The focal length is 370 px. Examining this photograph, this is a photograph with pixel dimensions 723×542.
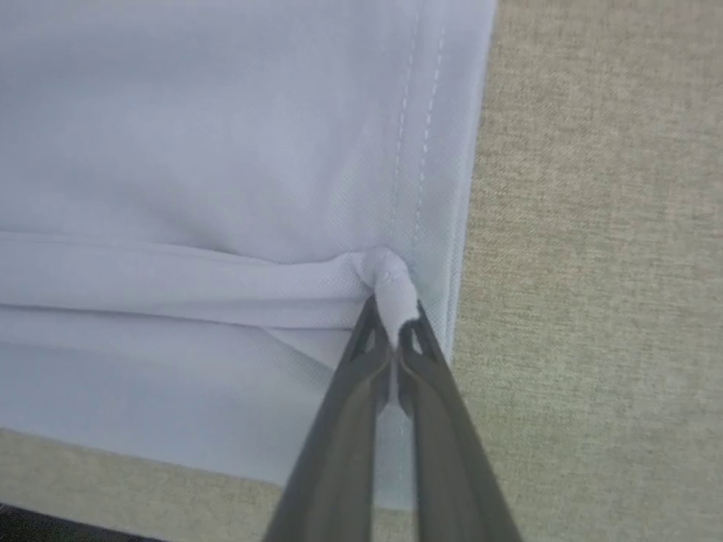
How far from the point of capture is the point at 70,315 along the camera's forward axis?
125mm

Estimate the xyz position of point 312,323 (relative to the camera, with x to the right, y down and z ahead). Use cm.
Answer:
(-1.4, 1.6, 11.2)

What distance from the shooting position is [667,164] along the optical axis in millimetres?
102

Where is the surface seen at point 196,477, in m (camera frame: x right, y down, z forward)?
(-0.057, 0.071, 0.130)

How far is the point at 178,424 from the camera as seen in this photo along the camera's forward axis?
126 mm

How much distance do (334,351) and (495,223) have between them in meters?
0.061

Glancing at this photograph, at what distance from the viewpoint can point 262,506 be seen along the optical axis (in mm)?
127

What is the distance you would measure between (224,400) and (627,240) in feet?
0.436

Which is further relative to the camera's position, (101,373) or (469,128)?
(101,373)

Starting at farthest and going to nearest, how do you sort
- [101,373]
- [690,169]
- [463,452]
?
[101,373] > [690,169] > [463,452]

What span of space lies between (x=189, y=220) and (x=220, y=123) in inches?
1.20

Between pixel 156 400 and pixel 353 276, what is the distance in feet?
0.263

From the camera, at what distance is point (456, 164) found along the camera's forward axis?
10.3cm

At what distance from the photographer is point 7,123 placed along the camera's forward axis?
11.6 centimetres

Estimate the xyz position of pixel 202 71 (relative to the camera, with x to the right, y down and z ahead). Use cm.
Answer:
(-4.8, -6.1, 11.4)

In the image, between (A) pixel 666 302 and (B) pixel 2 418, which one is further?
(B) pixel 2 418

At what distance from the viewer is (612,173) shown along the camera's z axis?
10.3 centimetres

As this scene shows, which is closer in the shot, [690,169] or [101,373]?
[690,169]

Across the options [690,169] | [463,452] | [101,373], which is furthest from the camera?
[101,373]

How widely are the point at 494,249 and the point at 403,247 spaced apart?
27 millimetres

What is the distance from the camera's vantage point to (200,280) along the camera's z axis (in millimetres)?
113

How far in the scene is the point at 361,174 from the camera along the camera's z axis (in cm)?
10.7
